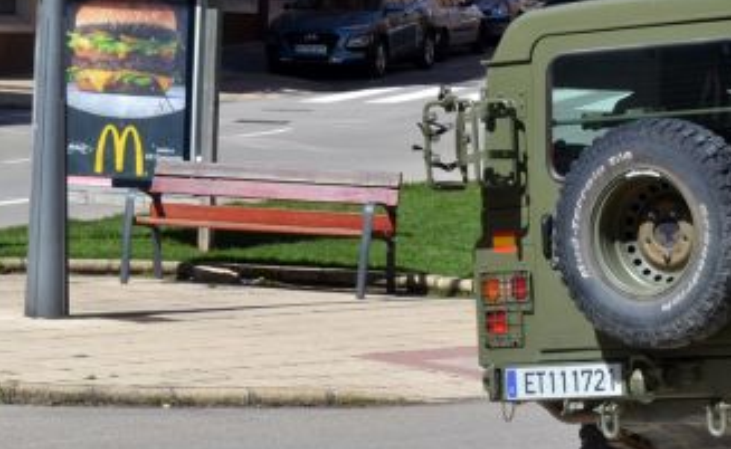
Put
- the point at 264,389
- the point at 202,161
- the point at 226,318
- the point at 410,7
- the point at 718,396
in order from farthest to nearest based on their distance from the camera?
the point at 410,7, the point at 202,161, the point at 226,318, the point at 264,389, the point at 718,396

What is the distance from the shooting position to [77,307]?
19.0 meters

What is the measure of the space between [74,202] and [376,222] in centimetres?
547

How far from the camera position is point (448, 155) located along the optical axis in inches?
1433

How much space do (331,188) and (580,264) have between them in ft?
35.1

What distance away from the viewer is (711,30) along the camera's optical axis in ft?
33.9

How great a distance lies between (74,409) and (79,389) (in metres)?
0.22

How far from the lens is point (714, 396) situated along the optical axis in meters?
10.3

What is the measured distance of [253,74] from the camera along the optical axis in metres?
50.8

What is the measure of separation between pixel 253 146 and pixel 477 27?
2278 cm

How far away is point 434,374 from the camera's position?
53.8 feet

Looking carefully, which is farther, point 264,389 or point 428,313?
point 428,313

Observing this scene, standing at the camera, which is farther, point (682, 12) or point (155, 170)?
point (155, 170)

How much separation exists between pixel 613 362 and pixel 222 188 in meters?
11.0

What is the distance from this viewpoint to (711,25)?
33.9 ft

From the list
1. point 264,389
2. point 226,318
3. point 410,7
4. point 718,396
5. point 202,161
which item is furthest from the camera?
point 410,7

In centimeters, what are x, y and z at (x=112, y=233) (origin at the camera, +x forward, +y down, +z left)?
(2412, 7, 211)

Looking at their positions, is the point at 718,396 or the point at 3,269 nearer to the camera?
the point at 718,396

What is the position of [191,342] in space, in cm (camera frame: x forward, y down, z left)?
(1710, 70, 103)

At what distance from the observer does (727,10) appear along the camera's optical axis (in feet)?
33.6

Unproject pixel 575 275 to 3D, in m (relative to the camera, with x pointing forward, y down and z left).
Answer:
(10.32, 0.18, -0.75)

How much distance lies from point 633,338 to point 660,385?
0.30 metres

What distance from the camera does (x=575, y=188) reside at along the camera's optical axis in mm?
10252
